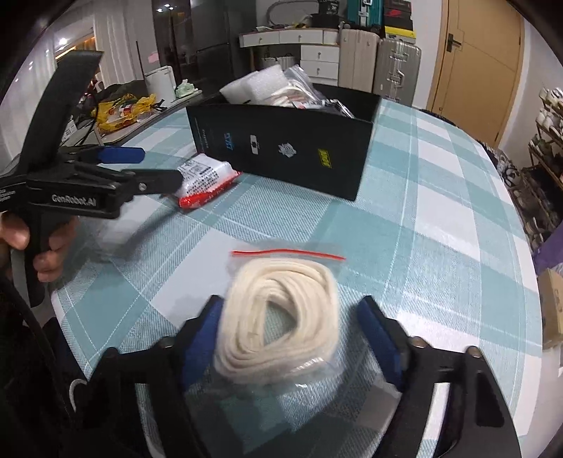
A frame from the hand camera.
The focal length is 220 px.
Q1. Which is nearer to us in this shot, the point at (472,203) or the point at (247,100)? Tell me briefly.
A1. The point at (247,100) is nearer the lens.

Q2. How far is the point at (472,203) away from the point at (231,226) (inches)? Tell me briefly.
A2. Roughly 10.9 inches in a straight line.

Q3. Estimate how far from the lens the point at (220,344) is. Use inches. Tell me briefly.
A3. Estimated at 4.1 inches.

